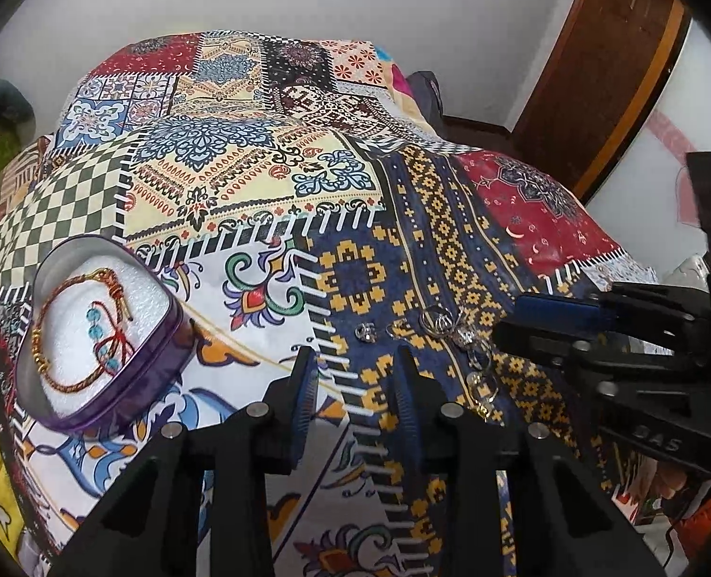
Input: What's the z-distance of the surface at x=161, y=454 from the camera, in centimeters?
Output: 5.4 cm
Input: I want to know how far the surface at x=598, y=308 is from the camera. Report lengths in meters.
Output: 0.110 m
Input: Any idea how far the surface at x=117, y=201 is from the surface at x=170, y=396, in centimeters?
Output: 13.4 cm
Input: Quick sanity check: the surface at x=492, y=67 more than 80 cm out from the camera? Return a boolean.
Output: true
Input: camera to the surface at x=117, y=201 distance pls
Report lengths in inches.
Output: 5.5 in
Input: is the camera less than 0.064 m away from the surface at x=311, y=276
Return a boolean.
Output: false
